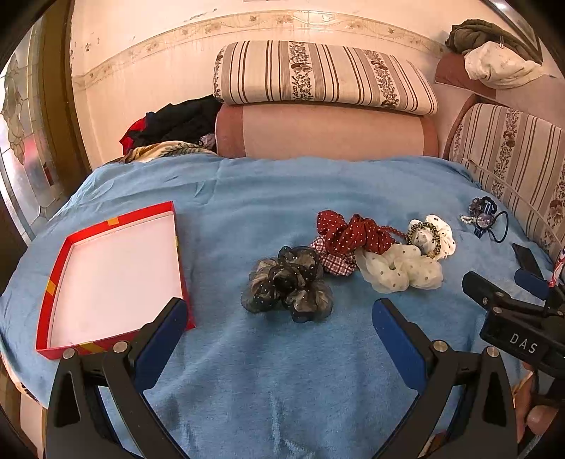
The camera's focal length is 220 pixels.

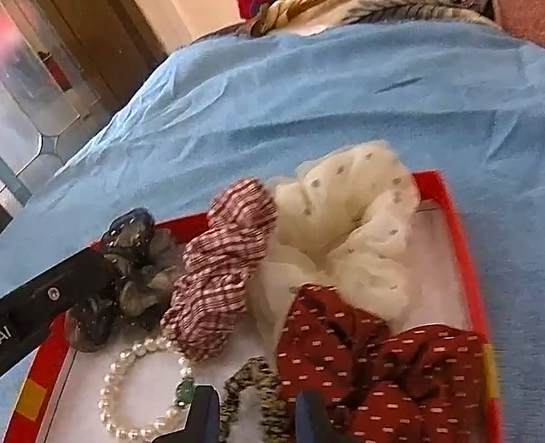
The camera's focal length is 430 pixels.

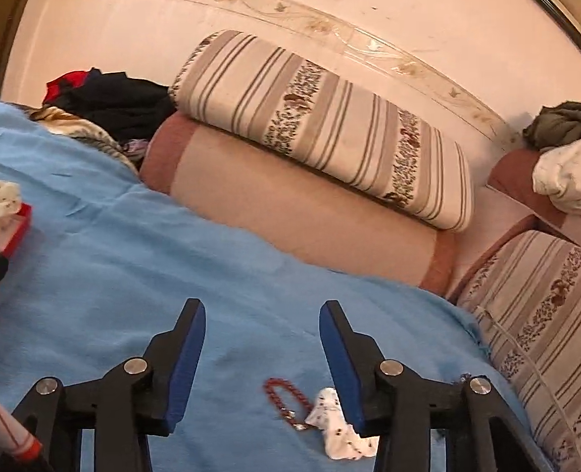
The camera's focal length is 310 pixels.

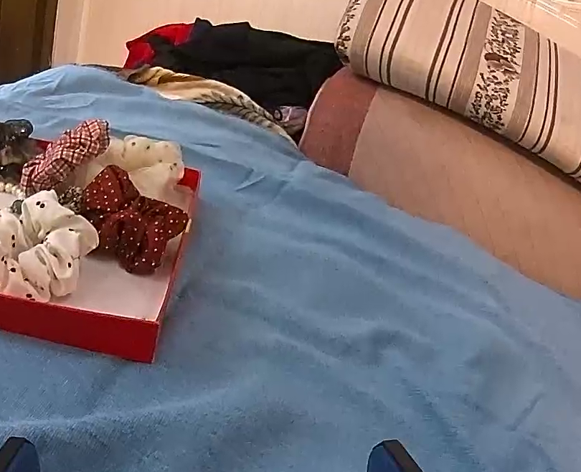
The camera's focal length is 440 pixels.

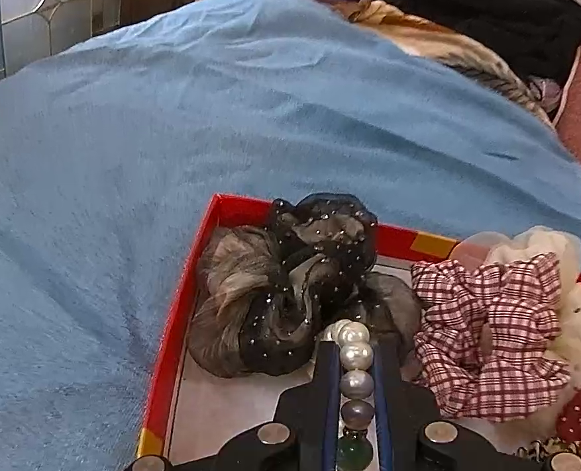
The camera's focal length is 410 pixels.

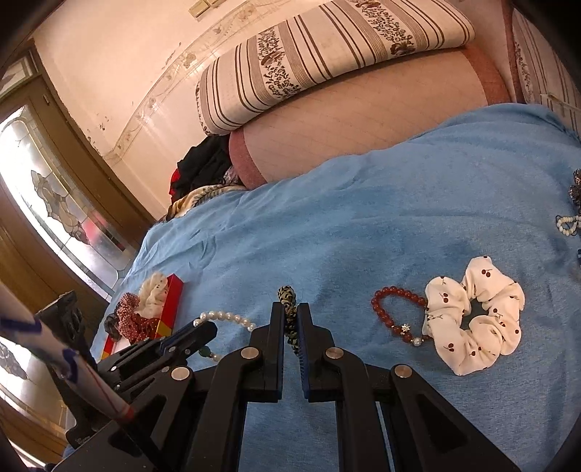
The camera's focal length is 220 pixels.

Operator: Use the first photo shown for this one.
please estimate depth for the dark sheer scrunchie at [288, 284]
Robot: 8.2 in.
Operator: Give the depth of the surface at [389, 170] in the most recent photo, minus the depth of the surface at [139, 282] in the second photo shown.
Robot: 3.1 in.
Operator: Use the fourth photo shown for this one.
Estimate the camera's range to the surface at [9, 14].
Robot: 36.4 in.
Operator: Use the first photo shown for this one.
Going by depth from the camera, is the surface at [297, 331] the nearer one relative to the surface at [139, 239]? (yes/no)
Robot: Yes.
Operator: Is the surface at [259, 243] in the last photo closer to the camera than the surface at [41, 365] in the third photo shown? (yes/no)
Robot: No.
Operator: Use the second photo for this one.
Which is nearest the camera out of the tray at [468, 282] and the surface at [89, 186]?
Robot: The tray at [468, 282].
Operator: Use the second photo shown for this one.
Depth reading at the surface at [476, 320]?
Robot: 6.8 in.
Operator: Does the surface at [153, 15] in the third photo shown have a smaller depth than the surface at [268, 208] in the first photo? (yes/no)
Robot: No.
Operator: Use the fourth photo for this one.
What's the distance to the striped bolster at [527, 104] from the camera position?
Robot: 23.7 in.
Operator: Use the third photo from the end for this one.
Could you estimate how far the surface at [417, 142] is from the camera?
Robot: 27.3 in.
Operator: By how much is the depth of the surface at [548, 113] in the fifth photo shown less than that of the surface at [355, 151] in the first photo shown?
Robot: 4.9 in.
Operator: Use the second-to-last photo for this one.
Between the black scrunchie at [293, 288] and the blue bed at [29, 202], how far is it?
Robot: 7.4 in.
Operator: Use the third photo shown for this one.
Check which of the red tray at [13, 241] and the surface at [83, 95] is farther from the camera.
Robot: The surface at [83, 95].
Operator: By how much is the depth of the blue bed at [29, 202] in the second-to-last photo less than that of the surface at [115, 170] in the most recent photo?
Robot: 29.9 in.
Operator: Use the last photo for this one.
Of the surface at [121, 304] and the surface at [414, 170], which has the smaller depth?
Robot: The surface at [414, 170].
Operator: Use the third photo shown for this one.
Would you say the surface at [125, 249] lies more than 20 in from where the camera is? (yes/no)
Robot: No.
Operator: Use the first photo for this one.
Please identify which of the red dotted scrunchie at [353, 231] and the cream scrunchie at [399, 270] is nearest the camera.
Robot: The cream scrunchie.
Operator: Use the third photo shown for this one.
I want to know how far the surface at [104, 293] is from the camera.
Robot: 11.8 in.
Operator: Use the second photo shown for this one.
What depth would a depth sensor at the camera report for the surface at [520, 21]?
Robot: 16.8 in.
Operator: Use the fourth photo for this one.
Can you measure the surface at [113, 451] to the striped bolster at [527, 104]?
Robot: 27.6 in.
